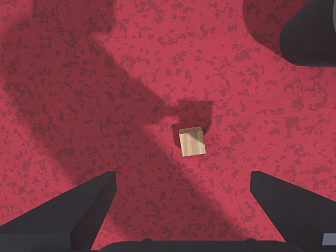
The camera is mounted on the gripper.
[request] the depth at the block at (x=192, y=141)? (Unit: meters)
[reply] 0.187 meters.
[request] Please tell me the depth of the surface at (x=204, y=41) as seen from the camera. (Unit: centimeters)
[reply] 19.1 centimeters.
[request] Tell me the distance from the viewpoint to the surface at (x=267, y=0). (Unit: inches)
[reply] 7.1 inches.
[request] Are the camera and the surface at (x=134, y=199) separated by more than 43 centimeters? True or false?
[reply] False.
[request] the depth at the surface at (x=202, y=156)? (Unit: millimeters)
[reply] 212 millimeters.
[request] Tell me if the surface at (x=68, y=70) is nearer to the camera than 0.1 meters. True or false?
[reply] False.
